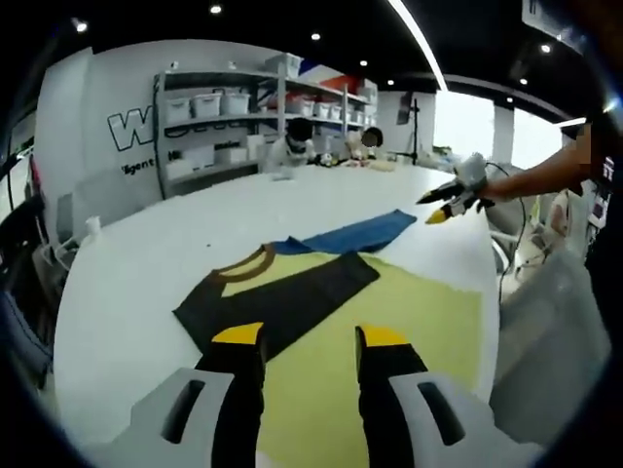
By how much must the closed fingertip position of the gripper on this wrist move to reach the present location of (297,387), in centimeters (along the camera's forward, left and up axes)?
(5.0, 1.6, -11.3)

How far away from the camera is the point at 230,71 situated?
1581 mm

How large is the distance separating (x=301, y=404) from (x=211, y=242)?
1.338 ft

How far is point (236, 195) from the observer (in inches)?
31.54

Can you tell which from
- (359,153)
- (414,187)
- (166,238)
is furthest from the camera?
(359,153)

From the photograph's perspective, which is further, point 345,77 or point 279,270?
point 345,77

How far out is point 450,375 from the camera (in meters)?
0.16

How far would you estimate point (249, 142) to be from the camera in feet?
7.25

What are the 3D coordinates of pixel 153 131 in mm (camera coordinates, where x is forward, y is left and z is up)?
(1602, 1857, 1168)

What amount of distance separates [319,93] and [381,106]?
295.2cm

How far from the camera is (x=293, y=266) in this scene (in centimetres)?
37.1

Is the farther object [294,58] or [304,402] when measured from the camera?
[294,58]

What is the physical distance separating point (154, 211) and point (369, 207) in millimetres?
865

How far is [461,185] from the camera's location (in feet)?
1.25

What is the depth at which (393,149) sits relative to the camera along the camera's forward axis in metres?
5.23

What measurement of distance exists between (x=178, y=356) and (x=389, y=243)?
1.506 feet

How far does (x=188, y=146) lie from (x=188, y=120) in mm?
699

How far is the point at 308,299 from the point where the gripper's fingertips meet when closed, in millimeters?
179

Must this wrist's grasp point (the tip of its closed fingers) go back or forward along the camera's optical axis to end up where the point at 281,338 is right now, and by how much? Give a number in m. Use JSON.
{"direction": "forward", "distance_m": 0.108}

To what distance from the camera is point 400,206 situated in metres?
0.68

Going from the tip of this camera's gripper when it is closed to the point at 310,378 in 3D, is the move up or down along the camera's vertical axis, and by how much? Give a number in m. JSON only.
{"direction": "down", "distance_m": 0.108}

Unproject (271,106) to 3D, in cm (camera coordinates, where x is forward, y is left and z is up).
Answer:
(269.9, 67.9, 193.6)

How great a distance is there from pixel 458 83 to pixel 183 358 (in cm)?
649.1

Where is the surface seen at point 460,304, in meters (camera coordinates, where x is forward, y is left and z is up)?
(0.265, -0.240, -0.118)

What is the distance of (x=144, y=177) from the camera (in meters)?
1.71

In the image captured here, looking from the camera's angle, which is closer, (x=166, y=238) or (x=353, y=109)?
(x=166, y=238)

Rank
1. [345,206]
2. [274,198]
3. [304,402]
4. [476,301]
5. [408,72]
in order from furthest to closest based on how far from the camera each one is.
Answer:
[408,72] > [274,198] > [345,206] > [476,301] > [304,402]
